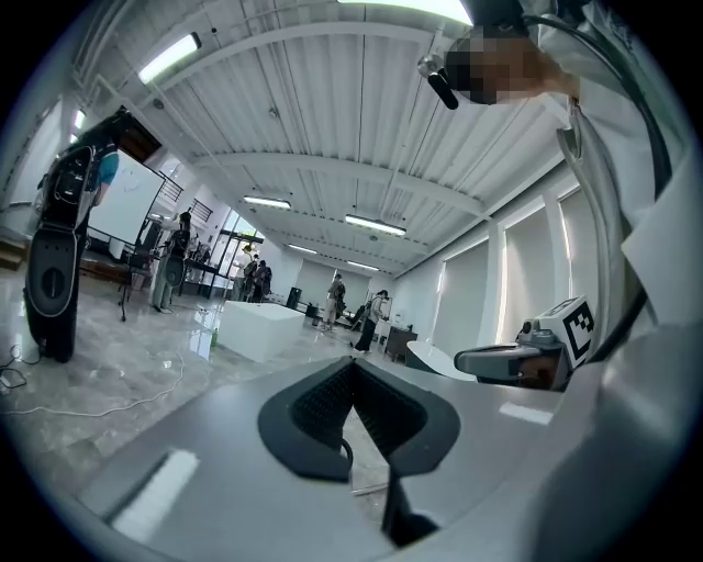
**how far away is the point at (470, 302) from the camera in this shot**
~2.45 metres

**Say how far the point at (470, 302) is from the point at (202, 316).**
~4.69 metres

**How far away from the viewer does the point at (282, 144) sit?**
~2.01 metres

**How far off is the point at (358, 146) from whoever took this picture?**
~1.86 metres

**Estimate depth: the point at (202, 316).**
~2.32 metres

